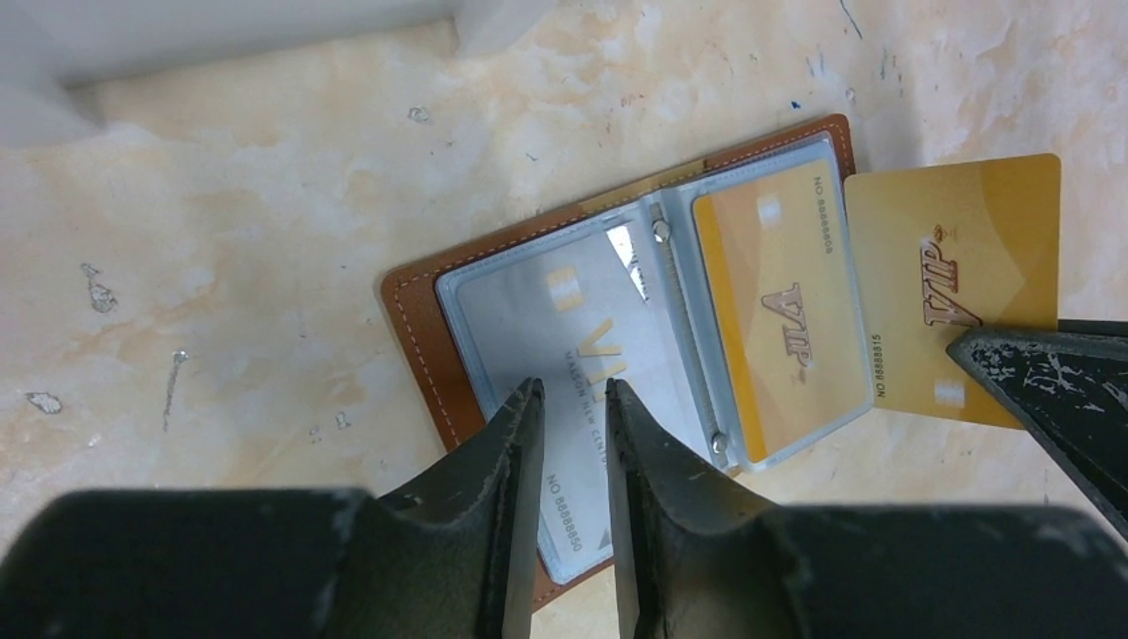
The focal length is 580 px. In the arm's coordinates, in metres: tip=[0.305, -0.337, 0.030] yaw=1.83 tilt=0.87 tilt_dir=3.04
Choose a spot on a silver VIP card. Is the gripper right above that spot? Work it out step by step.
Silver VIP card: at (554, 306)
Going straight down, the gripper lands at: (562, 388)
Error right in the image ≈ -0.002 m
Error up in the image ≈ 0.022 m
Image right, in the arm's axes = (cos(yaw), sin(yaw)) = (cos(1.83), sin(1.83)) = (-0.256, 0.967)
Image up, in the arm's axes = (-sin(yaw), cos(yaw)) = (-0.967, -0.256)
Move = error right × image right + error up × image up = -0.002 × (-0.256, 0.967) + 0.022 × (-0.967, -0.256) = (-0.021, -0.008) m
Goal = tip + move = (0.305, -0.337) + (-0.021, -0.008) = (0.284, -0.345) m
Distance to move = √((-0.021)² + (-0.008)²) = 0.022 m
Lined up (within 0.02 m)? 0.022 ≥ 0.02, so no
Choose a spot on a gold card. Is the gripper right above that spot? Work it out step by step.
Gold card: at (953, 225)
Going straight down, the gripper lands at: (562, 388)
Error right in the image ≈ 0.111 m
Error up in the image ≈ 0.045 m
Image right, in the arm's axes = (cos(yaw), sin(yaw)) = (cos(1.83), sin(1.83)) = (-0.256, 0.967)
Image up, in the arm's axes = (-sin(yaw), cos(yaw)) = (-0.967, -0.256)
Move = error right × image right + error up × image up = 0.111 × (-0.256, 0.967) + 0.045 × (-0.967, -0.256) = (-0.072, 0.096) m
Goal = tip + move = (0.305, -0.337) + (-0.072, 0.096) = (0.233, -0.241) m
Distance to move = √((-0.072)² + 0.096²) = 0.120 m
Lined up (within 0.02 m)? 0.120 ≥ 0.02, so no
